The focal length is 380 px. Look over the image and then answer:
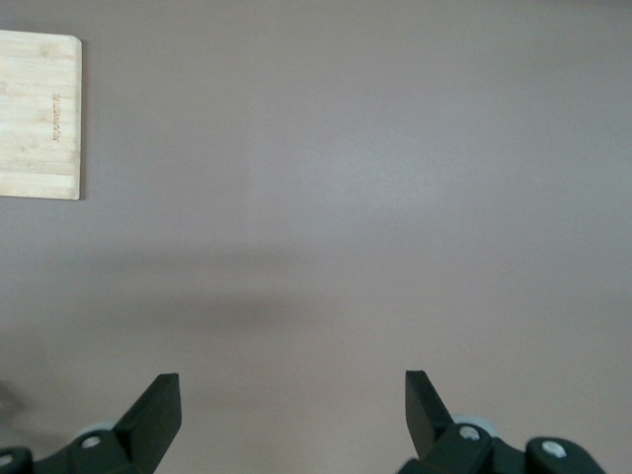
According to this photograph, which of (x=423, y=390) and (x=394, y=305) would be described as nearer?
(x=423, y=390)

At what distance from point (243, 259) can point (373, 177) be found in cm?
24.0

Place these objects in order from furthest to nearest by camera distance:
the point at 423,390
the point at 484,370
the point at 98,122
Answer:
the point at 484,370 > the point at 98,122 > the point at 423,390

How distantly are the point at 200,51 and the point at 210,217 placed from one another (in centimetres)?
25.2

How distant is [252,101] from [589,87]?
1.720ft

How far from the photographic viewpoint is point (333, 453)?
0.627 m

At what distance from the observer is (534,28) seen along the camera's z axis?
583 mm

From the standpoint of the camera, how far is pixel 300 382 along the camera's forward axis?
61.7cm

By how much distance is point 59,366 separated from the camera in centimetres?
60.7

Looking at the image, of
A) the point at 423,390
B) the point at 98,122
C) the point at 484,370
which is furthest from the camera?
the point at 484,370

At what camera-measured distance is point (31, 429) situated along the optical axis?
61.3cm

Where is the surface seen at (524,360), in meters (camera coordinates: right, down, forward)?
(0.338, 0.200, 0.621)

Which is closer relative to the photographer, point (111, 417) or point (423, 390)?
point (423, 390)

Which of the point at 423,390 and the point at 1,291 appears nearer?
the point at 423,390

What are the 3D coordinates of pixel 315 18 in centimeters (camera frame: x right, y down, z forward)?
(-0.5, -33.4, 57.6)

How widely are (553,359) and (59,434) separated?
815mm

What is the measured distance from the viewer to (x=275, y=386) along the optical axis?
2.022ft

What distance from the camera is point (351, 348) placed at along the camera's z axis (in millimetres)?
614

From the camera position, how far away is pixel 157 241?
0.595 meters

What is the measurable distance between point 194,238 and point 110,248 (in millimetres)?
133

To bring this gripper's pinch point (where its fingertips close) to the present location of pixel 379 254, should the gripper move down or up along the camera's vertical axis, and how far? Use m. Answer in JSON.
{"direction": "up", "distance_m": 0.035}

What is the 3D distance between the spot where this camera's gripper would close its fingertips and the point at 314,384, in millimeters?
487

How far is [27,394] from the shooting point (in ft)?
1.998

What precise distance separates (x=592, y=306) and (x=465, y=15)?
0.506 metres

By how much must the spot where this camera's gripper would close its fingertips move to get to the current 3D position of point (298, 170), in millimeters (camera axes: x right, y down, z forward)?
(-20, -165, 428)

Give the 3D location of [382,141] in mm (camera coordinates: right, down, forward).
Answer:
(99, -150, 591)

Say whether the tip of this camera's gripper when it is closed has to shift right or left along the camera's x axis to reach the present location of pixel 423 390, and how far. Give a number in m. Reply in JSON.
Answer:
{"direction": "right", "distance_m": 0.046}
